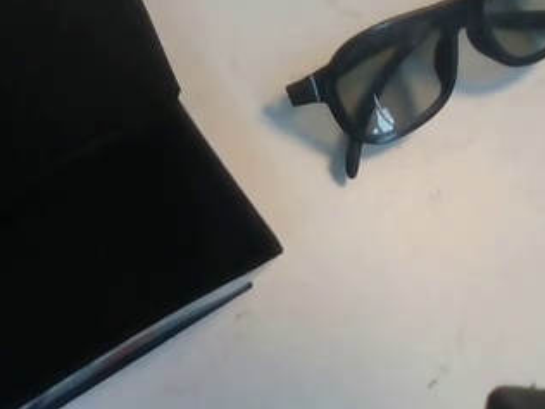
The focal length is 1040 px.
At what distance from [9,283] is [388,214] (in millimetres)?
160

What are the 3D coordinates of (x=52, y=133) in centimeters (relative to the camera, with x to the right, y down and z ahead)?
(-6.8, -2.2, 31.9)

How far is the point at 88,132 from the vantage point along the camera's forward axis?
0.326 meters

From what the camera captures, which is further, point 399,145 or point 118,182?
point 399,145

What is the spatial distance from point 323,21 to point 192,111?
0.245 feet

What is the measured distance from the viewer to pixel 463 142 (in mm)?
431

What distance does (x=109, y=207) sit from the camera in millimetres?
323

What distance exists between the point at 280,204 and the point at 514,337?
10.0 cm

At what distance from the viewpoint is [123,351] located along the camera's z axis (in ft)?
1.108

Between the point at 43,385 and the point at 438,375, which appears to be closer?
the point at 43,385

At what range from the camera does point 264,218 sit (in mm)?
384

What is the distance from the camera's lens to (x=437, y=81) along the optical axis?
0.433 metres

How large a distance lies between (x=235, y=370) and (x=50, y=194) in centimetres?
9.0

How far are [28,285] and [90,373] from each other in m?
0.043

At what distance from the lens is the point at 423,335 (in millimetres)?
385

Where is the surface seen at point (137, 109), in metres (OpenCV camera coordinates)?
(-0.044, -0.031, 0.336)

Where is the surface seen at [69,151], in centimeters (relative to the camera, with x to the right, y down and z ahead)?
(-6.3, -1.7, 32.1)

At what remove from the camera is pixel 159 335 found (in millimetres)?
343

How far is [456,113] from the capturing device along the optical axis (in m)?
0.436

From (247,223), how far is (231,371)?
0.172ft
